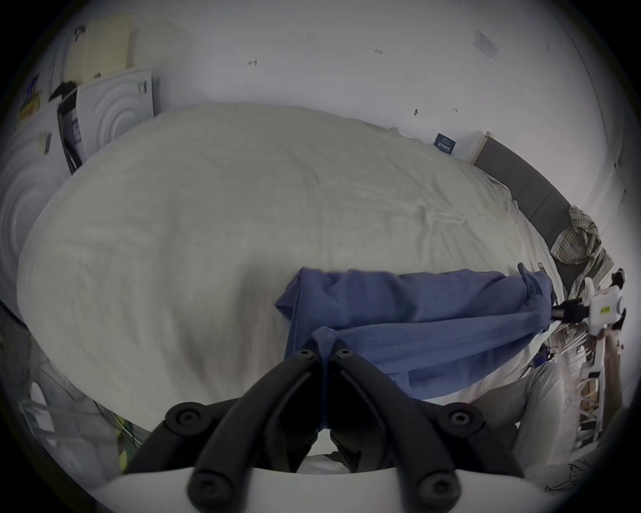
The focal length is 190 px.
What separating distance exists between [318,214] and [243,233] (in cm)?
9.6

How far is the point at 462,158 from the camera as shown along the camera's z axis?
3.439 feet

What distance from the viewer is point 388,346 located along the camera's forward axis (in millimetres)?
131

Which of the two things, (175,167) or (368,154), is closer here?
(175,167)

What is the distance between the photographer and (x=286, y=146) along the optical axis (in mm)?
355

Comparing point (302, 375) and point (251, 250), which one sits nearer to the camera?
point (302, 375)

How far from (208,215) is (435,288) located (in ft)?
0.889

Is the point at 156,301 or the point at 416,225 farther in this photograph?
the point at 416,225

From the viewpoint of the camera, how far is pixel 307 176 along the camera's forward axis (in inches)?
11.51

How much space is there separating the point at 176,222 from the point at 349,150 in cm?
40.1

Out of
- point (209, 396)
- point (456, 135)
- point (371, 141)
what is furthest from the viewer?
point (456, 135)

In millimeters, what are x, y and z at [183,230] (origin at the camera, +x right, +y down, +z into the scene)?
(-156, -30, 179)

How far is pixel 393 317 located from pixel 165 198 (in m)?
0.315

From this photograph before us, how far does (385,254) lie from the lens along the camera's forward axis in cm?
22.3

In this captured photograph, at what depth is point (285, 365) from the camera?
0.257 ft

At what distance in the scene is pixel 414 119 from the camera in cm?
88.6

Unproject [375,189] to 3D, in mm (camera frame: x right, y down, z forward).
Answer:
(97, -121, 316)

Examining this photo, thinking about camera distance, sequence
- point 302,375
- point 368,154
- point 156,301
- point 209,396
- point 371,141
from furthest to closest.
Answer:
point 371,141
point 368,154
point 156,301
point 209,396
point 302,375

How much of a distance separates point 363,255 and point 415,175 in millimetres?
356

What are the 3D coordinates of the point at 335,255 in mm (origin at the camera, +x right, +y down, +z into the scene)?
(16, -1, 205)

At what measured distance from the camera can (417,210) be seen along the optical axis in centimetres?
30.9

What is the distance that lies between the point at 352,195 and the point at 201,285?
241 millimetres

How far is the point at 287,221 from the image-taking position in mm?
220
